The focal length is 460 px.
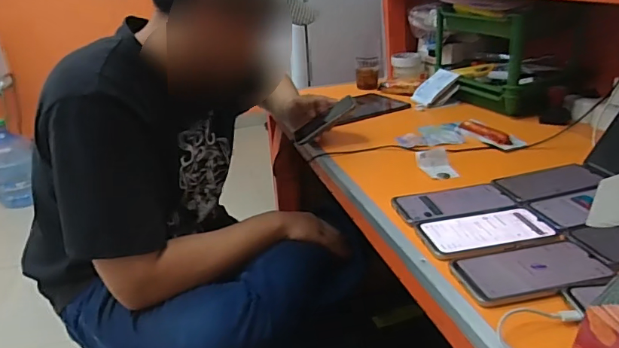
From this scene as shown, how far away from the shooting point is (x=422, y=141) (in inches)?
36.92

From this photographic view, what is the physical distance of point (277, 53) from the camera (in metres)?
0.90

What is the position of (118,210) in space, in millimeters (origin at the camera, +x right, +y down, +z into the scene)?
(-296, 57, 716)

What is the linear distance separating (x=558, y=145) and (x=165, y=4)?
751 millimetres

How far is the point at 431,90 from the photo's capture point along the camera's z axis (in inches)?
45.81

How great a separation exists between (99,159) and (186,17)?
0.906 feet

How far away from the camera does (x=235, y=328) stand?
2.242 ft

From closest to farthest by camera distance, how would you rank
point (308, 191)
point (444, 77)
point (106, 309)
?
point (106, 309), point (444, 77), point (308, 191)

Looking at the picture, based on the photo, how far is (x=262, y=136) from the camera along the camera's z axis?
137.0cm

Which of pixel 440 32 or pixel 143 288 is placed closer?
pixel 143 288

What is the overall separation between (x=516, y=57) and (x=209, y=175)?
0.70 m

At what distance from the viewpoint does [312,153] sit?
908 mm

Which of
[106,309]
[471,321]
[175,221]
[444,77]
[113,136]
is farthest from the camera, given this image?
[444,77]

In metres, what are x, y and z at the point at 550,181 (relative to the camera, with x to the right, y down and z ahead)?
(0.405, 0.013, 0.778)

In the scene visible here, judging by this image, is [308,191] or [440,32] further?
[308,191]

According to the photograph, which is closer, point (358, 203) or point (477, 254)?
point (477, 254)

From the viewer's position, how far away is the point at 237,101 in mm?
996

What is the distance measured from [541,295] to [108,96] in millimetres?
624

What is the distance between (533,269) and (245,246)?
1.537 feet

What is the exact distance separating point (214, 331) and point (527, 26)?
1125mm

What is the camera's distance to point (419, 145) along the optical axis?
0.92 m

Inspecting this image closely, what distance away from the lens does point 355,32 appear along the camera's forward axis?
1.40 metres

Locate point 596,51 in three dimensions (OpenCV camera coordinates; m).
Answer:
(0.657, -0.281, 1.060)
